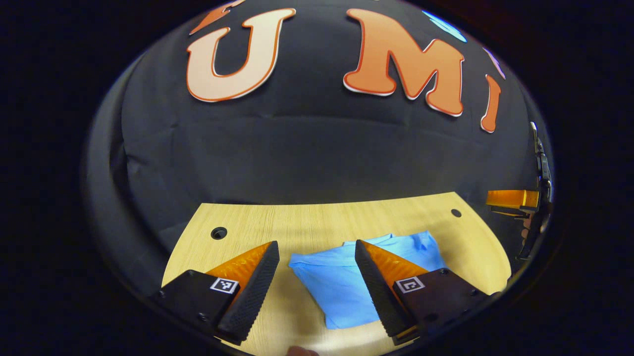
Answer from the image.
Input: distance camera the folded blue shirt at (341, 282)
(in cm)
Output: The distance from the camera to the folded blue shirt at (341, 282) is 27.3 cm.
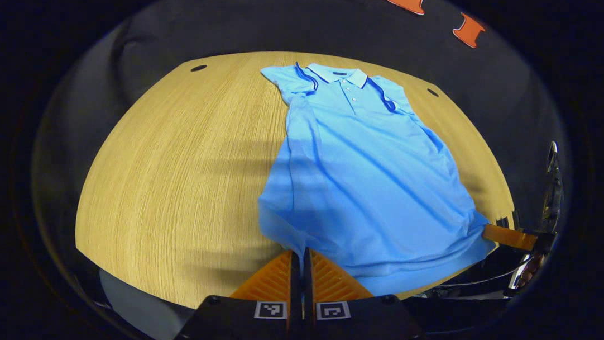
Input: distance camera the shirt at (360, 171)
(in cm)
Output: The distance from the camera to the shirt at (360, 171) is 23.0 cm.
